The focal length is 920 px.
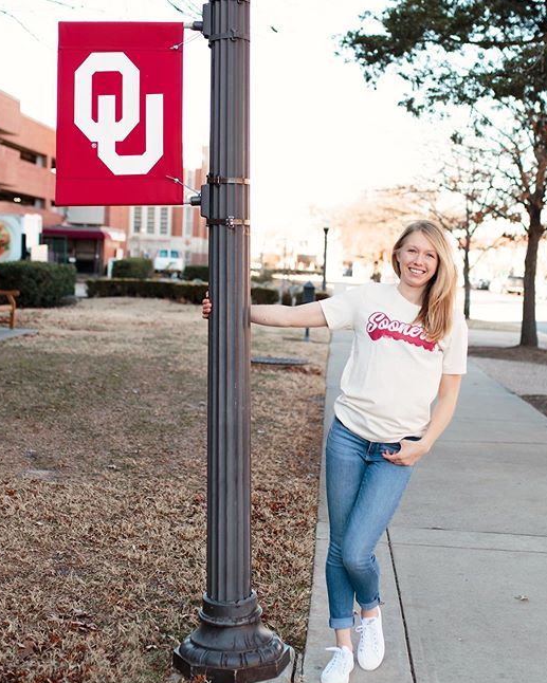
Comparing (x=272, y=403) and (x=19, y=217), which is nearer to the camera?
(x=272, y=403)

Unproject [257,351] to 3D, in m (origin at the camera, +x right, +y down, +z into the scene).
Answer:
(-0.28, 0.18, 16.24)

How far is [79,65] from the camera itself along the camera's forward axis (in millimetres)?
3455

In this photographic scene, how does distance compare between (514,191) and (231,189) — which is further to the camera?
(514,191)

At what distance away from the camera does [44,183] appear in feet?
174

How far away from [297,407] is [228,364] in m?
7.05

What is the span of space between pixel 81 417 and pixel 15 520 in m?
3.48

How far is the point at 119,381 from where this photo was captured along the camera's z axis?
11.3 meters

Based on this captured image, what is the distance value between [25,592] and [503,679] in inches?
87.0

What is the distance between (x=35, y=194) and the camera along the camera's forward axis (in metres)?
51.5

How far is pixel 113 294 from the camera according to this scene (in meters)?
31.4

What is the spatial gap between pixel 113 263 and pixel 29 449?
108 feet

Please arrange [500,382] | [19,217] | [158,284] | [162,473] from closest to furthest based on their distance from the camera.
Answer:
[162,473], [500,382], [158,284], [19,217]

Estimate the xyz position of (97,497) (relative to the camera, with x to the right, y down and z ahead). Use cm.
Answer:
(-116, 103, 613)

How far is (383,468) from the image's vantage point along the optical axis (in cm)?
349

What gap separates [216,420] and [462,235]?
2845 cm

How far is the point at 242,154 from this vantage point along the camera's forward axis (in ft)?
11.3

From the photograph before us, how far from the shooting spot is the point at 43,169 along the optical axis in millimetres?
53720

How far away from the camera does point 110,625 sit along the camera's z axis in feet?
13.3

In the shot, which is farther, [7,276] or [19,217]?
[19,217]

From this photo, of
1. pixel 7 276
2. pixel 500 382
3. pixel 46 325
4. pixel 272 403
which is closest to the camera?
pixel 272 403

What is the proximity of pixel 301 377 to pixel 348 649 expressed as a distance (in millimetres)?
9351

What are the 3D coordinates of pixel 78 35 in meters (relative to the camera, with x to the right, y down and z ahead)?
(-0.74, -1.16, 3.46)
